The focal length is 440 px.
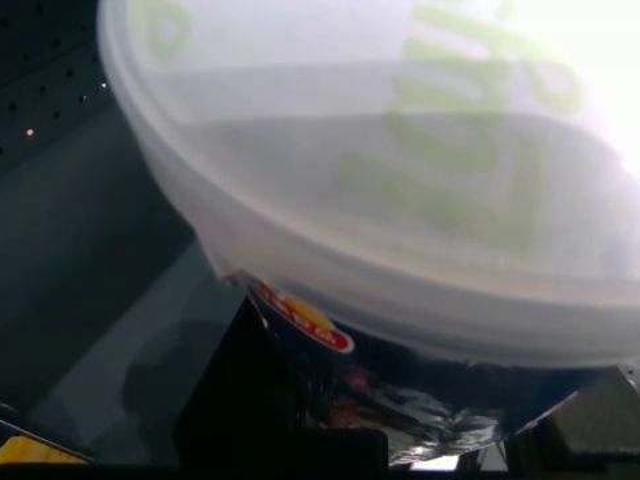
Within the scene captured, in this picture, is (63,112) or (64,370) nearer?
(64,370)

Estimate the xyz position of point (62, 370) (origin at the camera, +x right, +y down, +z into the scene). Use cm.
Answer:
(-14.5, 7.4, 26.4)

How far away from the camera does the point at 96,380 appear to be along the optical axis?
10.29 inches

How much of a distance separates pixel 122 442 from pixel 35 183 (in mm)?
207

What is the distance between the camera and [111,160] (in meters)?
0.36

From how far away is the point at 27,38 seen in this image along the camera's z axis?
1.063 feet

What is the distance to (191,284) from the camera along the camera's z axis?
301 millimetres

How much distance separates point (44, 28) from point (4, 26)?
25mm

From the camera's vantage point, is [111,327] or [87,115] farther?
[87,115]

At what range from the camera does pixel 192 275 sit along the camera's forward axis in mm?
305

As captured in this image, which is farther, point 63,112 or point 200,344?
point 63,112

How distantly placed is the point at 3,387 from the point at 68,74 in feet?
0.77

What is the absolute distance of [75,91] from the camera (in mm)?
369

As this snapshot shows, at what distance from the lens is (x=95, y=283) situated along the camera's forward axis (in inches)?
11.72

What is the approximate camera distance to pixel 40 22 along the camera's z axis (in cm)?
32.7

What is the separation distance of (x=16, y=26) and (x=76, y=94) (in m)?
0.06

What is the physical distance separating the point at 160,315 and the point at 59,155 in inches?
6.66

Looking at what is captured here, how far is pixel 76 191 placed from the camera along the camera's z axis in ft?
1.12

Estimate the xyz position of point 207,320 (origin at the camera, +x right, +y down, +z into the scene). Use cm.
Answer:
(-7.0, 5.1, 28.6)

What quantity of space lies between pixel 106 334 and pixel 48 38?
219 mm

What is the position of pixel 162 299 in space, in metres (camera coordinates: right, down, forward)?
(-0.100, 0.038, 0.293)
